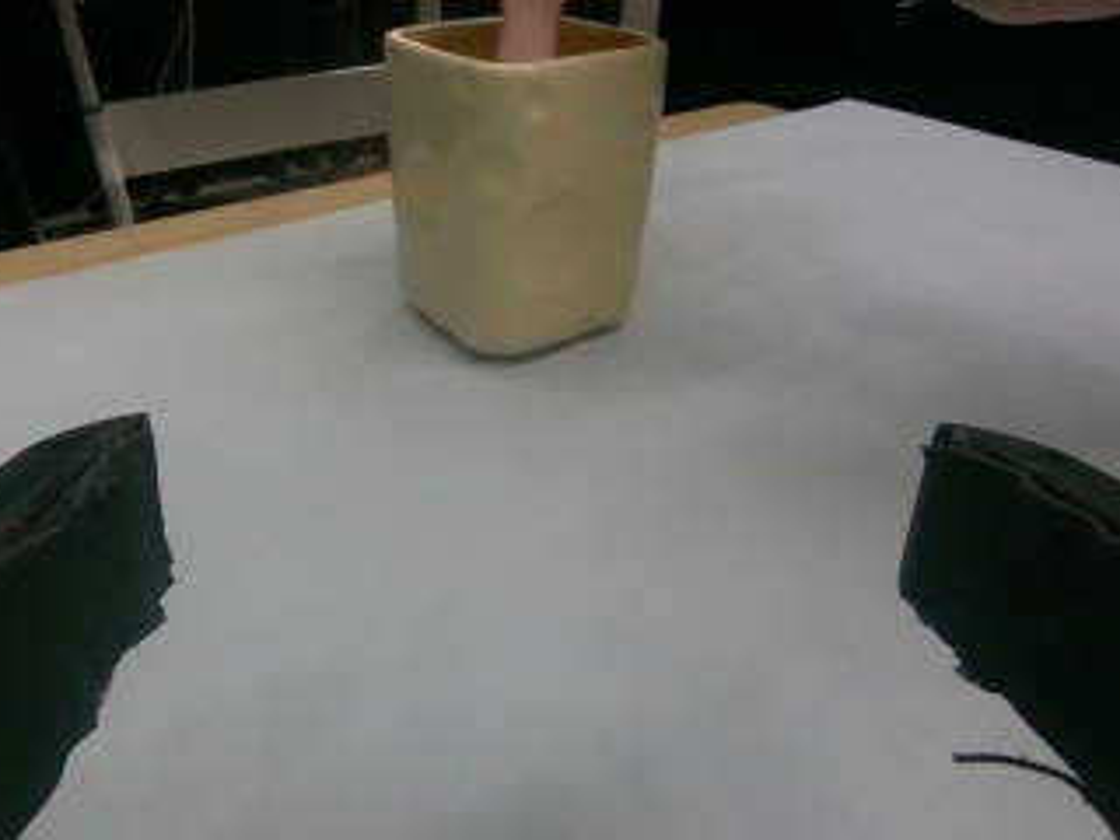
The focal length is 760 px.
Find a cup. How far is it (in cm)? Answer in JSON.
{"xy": [519, 138], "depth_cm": 24.6}
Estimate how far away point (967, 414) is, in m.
0.28
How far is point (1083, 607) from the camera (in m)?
0.07
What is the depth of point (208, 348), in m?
0.32
